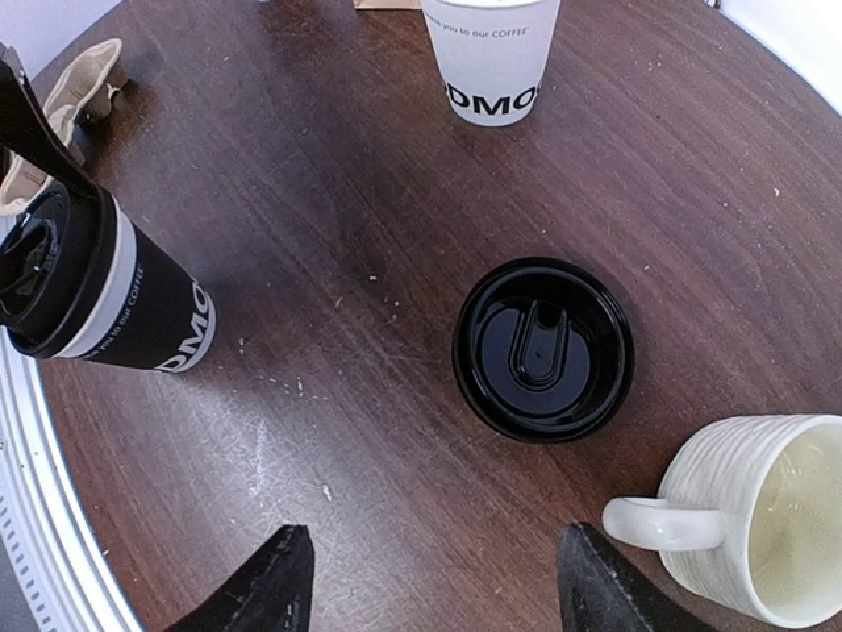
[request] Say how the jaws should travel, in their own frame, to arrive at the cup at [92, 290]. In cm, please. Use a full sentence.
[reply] Using the gripper's own axes, the move from the fingertips to the cup at [92, 290] is 13.9 centimeters left, 3.7 centimeters up and 7.5 centimeters forward.
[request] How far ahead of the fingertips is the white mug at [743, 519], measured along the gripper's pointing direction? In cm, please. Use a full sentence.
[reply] Counting only the direction the gripper points, the white mug at [743, 519] is ahead of the jaw tips by 2.1 centimeters.
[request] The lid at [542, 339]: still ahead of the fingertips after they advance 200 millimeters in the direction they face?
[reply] no
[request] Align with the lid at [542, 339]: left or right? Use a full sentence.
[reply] For alignment with the lid at [542, 339], the direction of travel is right.
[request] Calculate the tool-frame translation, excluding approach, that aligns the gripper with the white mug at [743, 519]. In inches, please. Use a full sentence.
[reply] The in-plane displacement from the gripper axis to the white mug at [743, 519] amounts to 4.5 inches right and 1.3 inches down.
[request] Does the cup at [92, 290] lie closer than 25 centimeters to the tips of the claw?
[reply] yes
